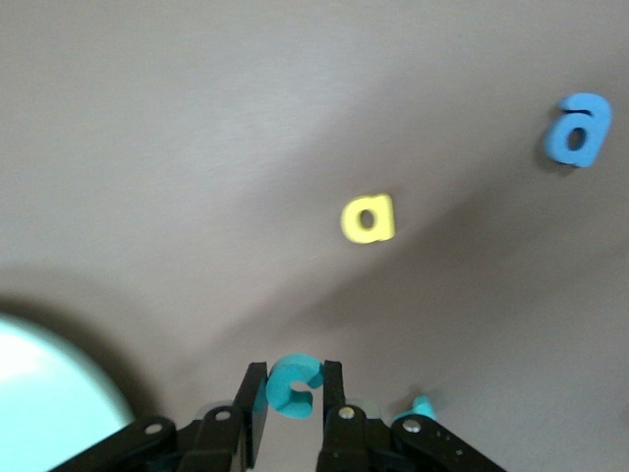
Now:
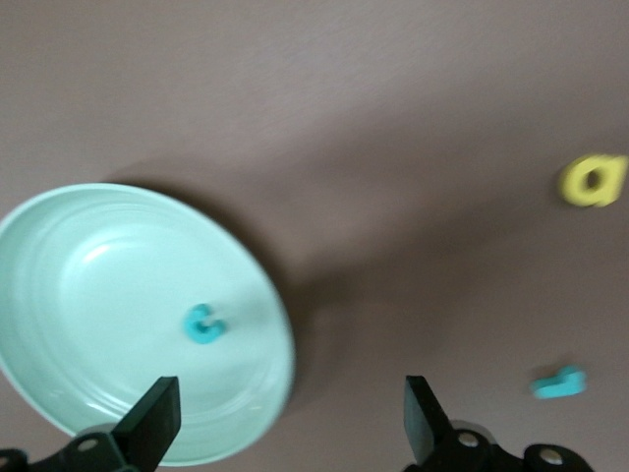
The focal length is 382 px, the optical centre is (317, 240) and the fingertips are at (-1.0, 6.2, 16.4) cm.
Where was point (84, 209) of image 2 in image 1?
out of view
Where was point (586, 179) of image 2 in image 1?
[360, 220]
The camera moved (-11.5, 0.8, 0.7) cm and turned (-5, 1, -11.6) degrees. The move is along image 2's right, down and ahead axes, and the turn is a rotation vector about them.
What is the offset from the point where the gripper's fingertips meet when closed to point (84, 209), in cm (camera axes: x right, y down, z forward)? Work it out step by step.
Same point in image 1: out of view, so can't triangulate
Estimated depth ≈ 21.9 cm
Right of the camera = (x - centre x) · depth / focal length = (84 - 317) · 21.9 / 382 = -13.4 cm
Down from the camera = (y - centre y) · depth / focal length = (209 - 240) · 21.9 / 382 = -1.8 cm
From the fingertips = (right, down, depth) - fingertips = (-13.4, -1.8, 21.9) - (-1.0, 6.2, 16.4) = (-12.4, -8.0, 5.5) cm
Would closing now pinch that exact spot? no
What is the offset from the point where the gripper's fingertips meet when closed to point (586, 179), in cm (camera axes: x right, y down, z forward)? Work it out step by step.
Same point in image 1: (360, 220)
Lens distortion: small
Corrected for the turn = (360, 220) rotated by (5, -1, 11.6) degrees = (360, 195)
Parallax in x = 360 - 586 = -226 px
Pixels from centre = 360 - 317 = 43 px
Depth = (focal length · move right - pixels from centre · move ahead) / parallax = (382 · (-11.5) - 43 · 0.7) / (-226) = (-4393 - 30.1) / (-226) = -4423.1 / (-226) = 19.6 cm
Right of the camera ≈ 14.0 cm
Down from the camera ≈ -3.1 cm
From the fingertips = (right, down, depth) - fingertips = (14.0, -3.1, 19.6) - (-1.0, 6.2, 16.4) = (15.0, -9.3, 3.2) cm
Would closing now pinch that exact spot? no
